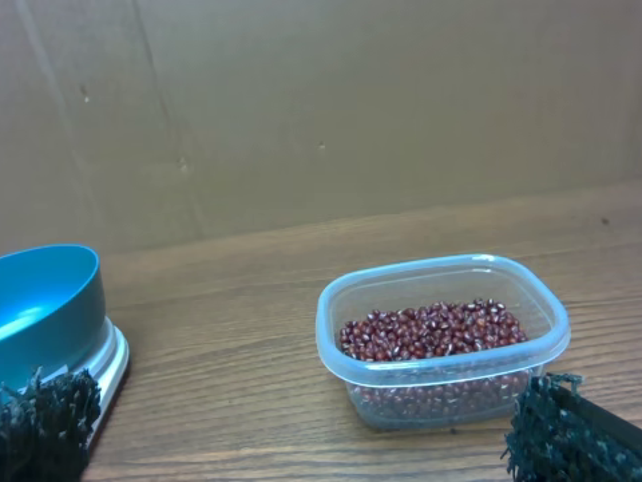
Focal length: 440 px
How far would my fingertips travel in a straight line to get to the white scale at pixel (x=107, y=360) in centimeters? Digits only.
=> 33.3
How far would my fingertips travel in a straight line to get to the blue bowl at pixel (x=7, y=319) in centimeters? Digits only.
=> 43.2
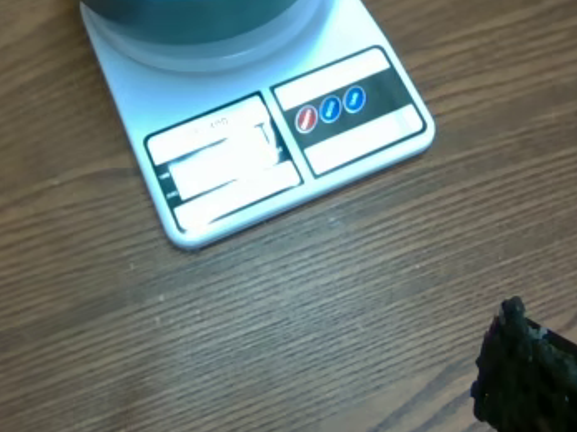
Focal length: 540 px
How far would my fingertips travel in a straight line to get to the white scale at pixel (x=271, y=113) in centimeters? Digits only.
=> 20.0
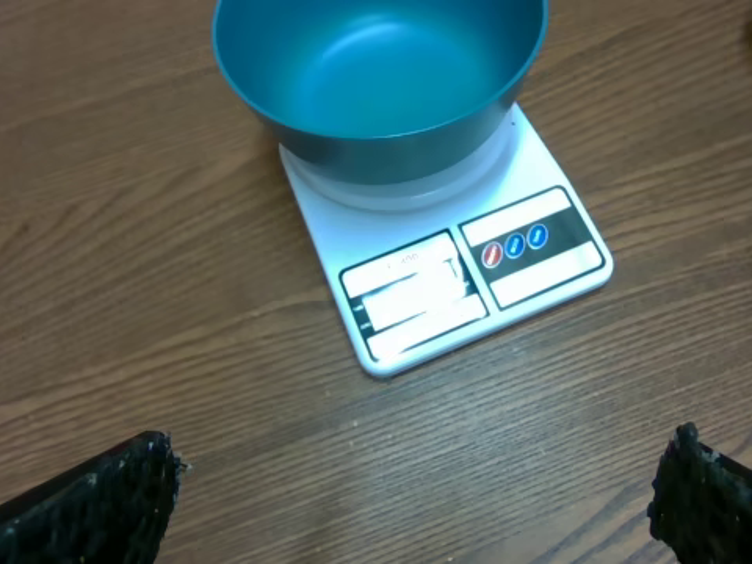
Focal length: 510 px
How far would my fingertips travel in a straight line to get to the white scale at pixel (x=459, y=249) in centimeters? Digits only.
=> 20.0
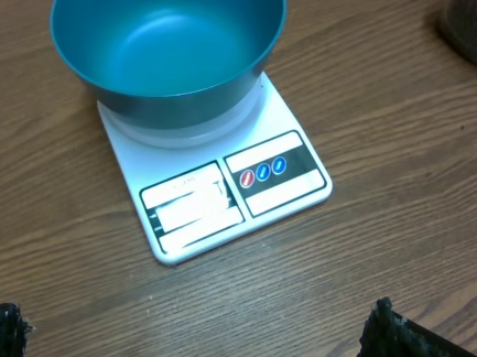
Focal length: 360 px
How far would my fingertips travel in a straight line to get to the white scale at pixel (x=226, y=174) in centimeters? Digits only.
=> 20.0
